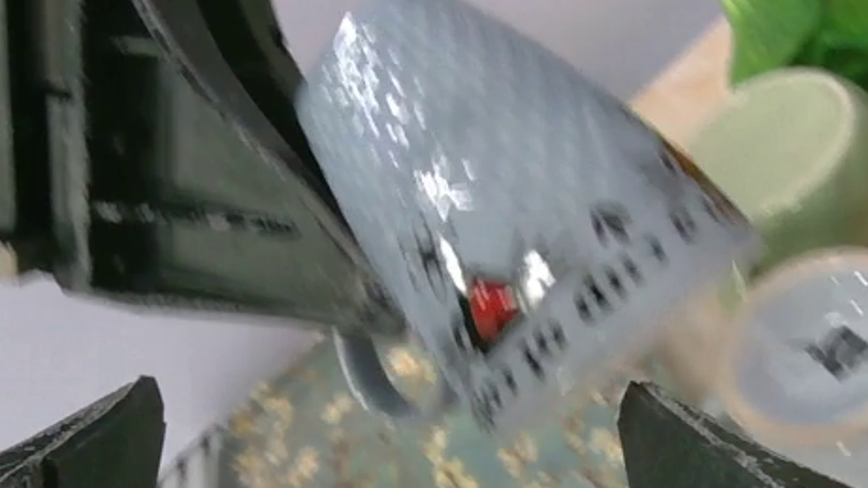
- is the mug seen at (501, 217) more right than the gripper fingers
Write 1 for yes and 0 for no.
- 1
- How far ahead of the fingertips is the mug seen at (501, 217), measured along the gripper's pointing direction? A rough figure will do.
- 2 cm
